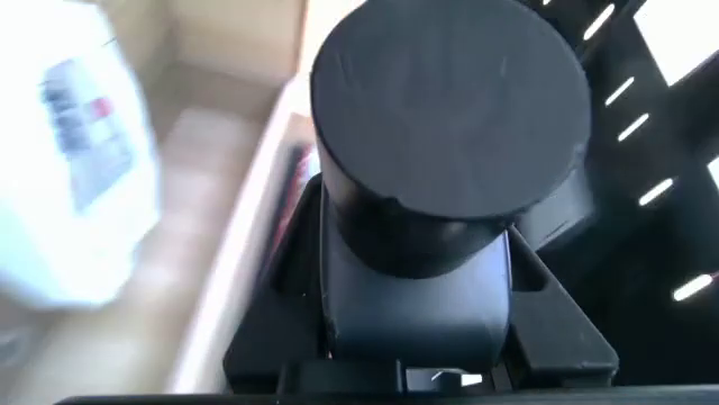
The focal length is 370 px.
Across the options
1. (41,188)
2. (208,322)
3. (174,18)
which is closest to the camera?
(41,188)

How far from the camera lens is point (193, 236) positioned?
688 mm

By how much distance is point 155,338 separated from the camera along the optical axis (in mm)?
575

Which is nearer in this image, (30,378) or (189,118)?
(30,378)

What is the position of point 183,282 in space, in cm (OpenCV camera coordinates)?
(-31.0, 14.9, 63.5)

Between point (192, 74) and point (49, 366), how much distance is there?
22.82 inches

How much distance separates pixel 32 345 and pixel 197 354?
304 millimetres

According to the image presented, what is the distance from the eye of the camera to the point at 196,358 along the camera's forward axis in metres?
0.43

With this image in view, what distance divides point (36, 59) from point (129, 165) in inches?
8.30

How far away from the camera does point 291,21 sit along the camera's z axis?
26.65 inches

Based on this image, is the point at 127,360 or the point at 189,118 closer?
the point at 127,360

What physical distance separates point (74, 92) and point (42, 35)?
0.402 ft

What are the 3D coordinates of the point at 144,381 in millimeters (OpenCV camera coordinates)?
(-324, 277, 537)

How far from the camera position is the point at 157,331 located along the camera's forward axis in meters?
0.58

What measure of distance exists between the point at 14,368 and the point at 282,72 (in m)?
0.66

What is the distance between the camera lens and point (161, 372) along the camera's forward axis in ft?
1.80

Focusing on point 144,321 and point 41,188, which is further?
point 144,321

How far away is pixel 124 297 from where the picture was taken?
59.4 cm

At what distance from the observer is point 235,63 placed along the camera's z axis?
760 millimetres

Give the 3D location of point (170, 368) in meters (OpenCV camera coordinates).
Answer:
(-0.291, 0.262, 0.551)

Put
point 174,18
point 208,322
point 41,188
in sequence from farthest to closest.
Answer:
point 174,18, point 208,322, point 41,188

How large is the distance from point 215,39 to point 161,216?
0.36 metres

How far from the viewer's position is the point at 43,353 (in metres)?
0.53
